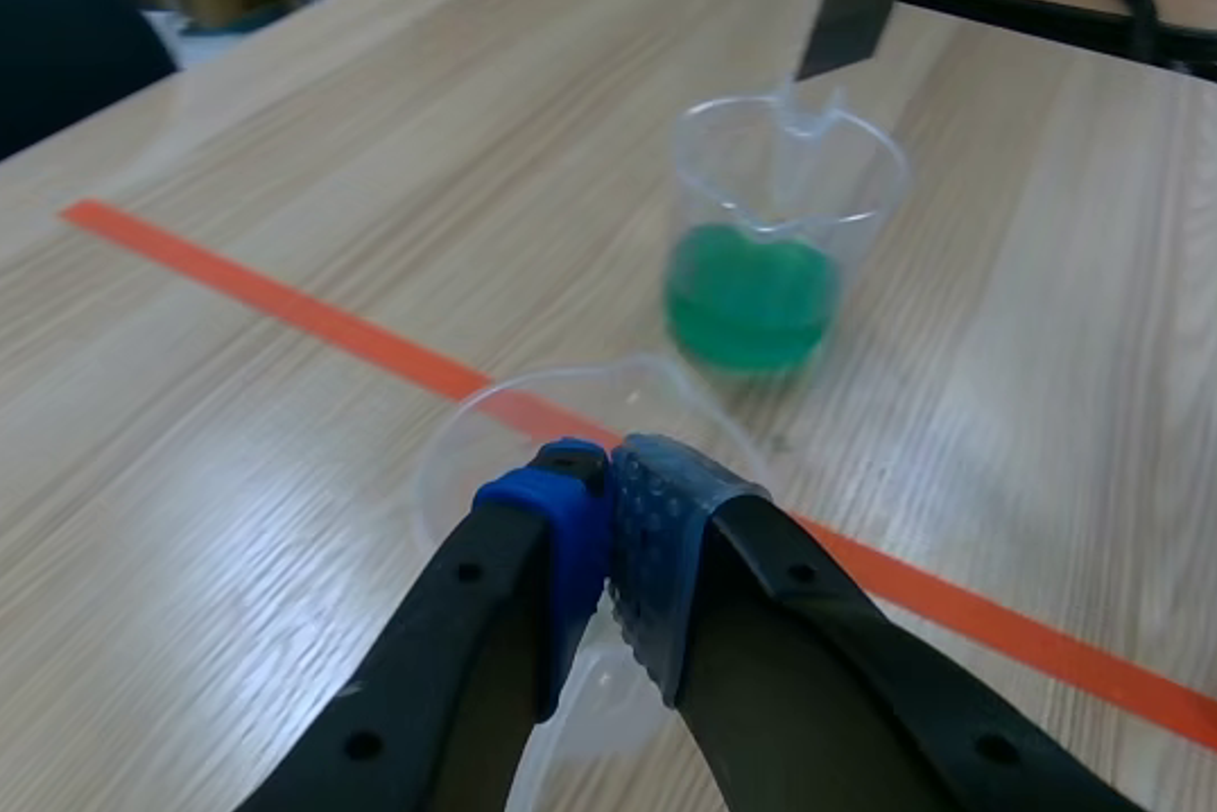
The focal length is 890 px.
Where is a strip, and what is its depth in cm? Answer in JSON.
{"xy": [971, 616], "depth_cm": 31.7}
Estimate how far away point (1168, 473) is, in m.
0.366
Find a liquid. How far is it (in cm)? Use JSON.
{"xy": [749, 301], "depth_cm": 35.6}
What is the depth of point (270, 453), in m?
0.352
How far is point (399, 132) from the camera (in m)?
0.520
